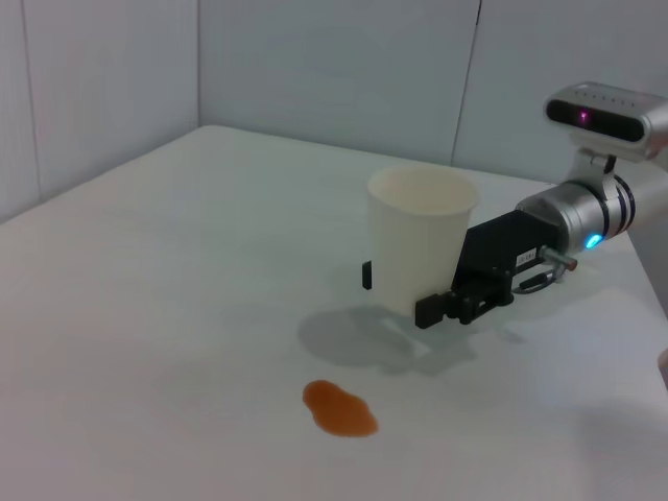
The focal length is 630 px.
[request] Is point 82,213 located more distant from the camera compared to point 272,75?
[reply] no
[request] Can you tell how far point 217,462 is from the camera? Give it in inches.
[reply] 13.6 inches
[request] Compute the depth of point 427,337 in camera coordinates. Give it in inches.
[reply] 19.1 inches
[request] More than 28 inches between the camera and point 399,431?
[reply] no
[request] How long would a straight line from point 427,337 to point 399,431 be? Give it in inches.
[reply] 4.5 inches
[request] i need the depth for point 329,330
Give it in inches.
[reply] 18.8 inches
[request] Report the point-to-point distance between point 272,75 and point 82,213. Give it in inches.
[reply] 15.4 inches
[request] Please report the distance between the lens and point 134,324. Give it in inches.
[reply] 17.9 inches
